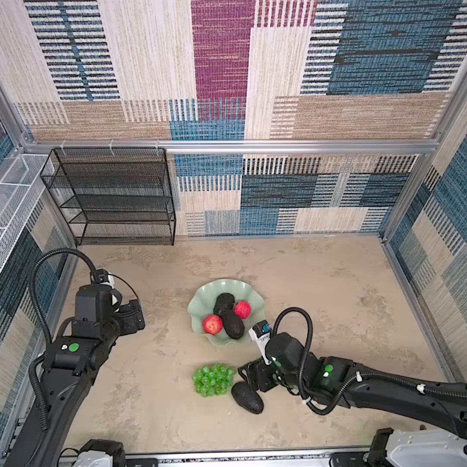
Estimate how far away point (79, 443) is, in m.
0.670
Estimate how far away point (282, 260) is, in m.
1.176
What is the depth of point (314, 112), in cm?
91.1
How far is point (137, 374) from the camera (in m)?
0.909
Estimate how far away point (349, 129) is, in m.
0.956
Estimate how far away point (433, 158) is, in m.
0.992
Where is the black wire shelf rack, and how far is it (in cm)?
(122, 195), 112.3 cm
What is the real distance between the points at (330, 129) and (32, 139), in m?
0.862
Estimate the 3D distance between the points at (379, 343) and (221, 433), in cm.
51.8
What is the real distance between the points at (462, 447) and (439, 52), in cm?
87.4
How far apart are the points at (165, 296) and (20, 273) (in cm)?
42.6
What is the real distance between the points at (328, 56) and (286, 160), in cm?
30.2
